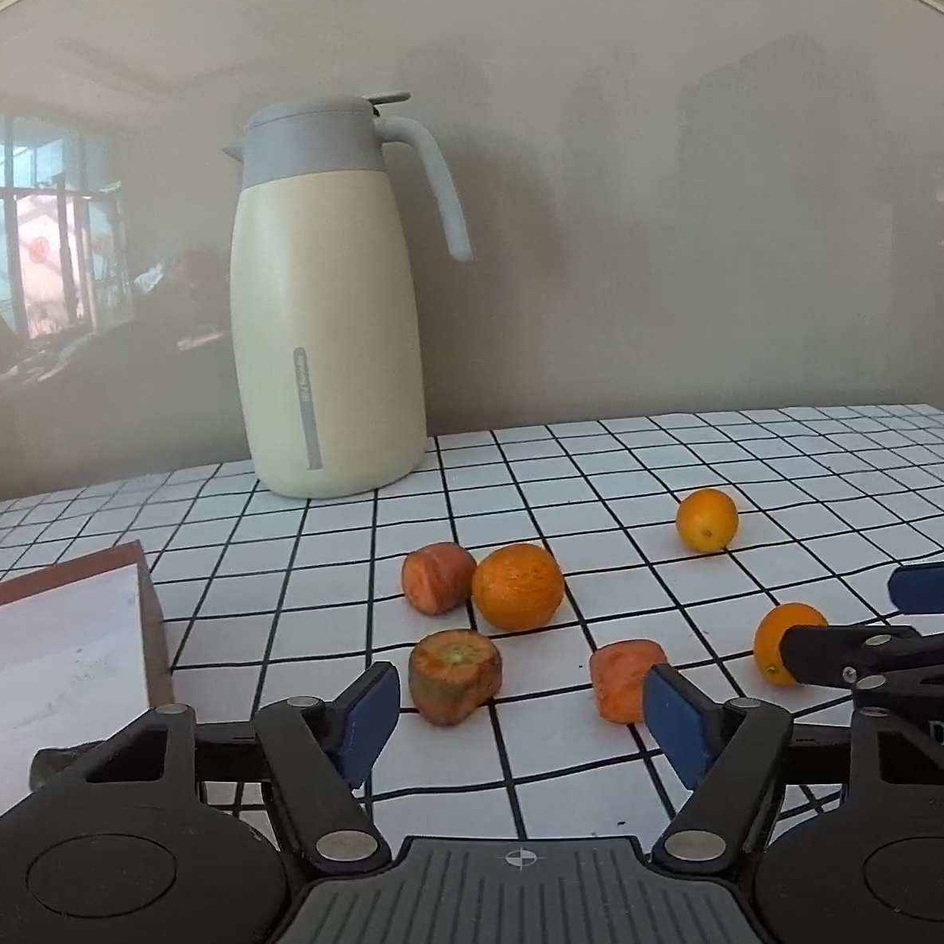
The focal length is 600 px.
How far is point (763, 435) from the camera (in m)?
0.47
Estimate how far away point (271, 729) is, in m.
0.09
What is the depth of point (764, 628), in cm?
21.3
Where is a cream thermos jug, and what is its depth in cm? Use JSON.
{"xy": [325, 339], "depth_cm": 33.9}
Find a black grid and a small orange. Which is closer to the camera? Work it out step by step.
Black grid: pixel (281, 597), depth ≈ 28.4 cm
Small orange: pixel (520, 586), depth ≈ 24.2 cm
Comparison: 24.2 < 28.4
Closer: small orange
